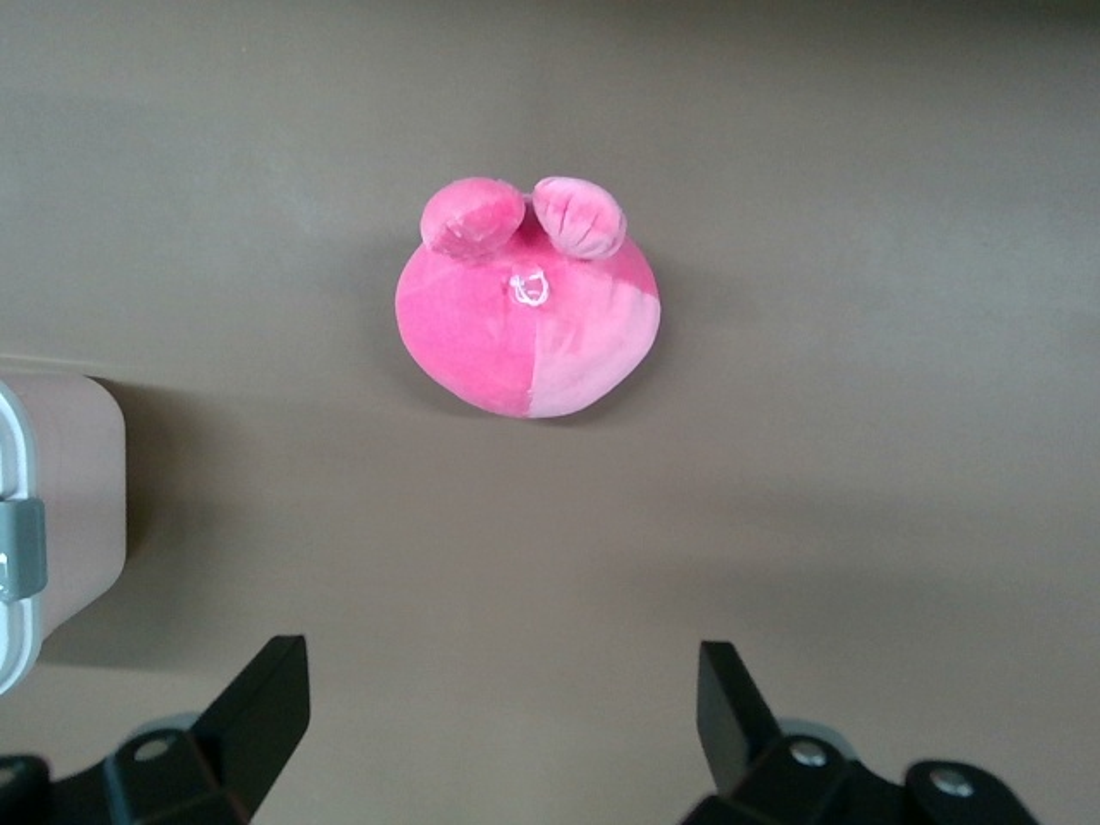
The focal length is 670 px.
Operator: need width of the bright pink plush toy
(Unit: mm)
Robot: Measured across, the bright pink plush toy comes to 181mm.
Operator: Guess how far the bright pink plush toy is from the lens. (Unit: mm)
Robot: Looking through the camera, the bright pink plush toy is about 401mm away.
